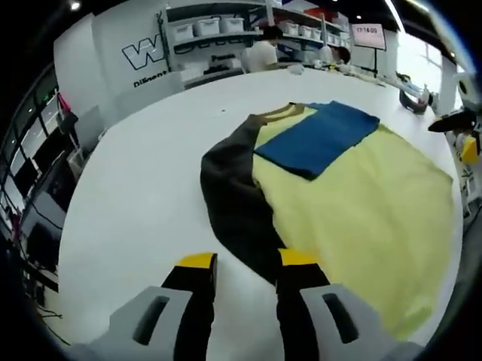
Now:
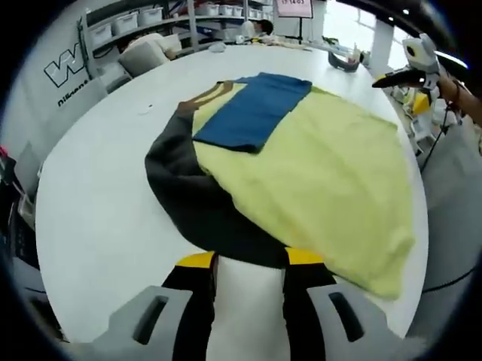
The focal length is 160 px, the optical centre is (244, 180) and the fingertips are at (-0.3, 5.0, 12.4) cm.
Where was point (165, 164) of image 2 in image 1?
[220, 167]
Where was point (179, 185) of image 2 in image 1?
[227, 189]
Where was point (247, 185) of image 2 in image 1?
[291, 207]
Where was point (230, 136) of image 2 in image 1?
[291, 157]
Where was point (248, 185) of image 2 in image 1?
[293, 207]
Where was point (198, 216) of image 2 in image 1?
[234, 221]
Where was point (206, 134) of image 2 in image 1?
[268, 151]
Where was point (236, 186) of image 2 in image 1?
[281, 205]
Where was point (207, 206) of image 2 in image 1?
[246, 215]
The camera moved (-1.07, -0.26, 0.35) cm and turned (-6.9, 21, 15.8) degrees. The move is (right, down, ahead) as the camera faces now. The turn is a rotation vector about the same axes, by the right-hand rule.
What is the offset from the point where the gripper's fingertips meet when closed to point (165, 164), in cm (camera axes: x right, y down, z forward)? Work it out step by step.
In image 1: (220, 167)
Lens distortion: too large to triangulate
Estimated depth ≈ 14.8 cm
Right of the camera ≈ -8.1 cm
Down from the camera ≈ -1.6 cm
From the fingertips = (right, down, depth) - fingertips = (-8.1, -1.6, 14.8) - (-0.3, 5.0, 12.4) = (-7.8, -6.6, 2.4) cm
Between the fingers? no
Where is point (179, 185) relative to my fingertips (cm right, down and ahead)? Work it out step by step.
In image 1: (227, 189)
Lens distortion: too large to triangulate
Estimated depth ≈ 13.0 cm
Right of the camera ≈ -5.6 cm
Down from the camera ≈ 0.4 cm
From the fingertips = (right, down, depth) - fingertips = (-5.6, 0.4, 13.0) - (-0.3, 5.0, 12.4) = (-5.3, -4.6, 0.6) cm
Between the fingers? no
